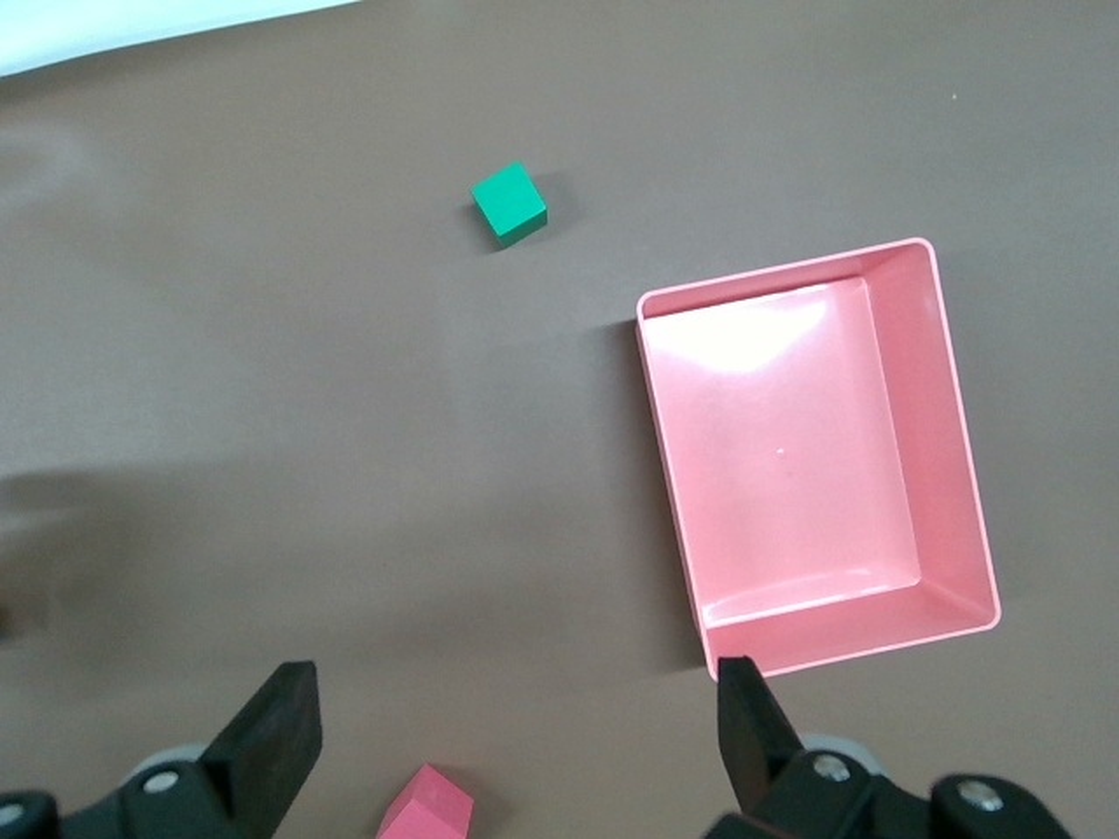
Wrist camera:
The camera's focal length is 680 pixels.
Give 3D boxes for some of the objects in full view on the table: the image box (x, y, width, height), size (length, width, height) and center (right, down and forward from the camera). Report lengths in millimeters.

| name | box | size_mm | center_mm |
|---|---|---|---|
| green cube | [472, 161, 75, 85] | [54, 51, 50] | [-43, -189, 608] |

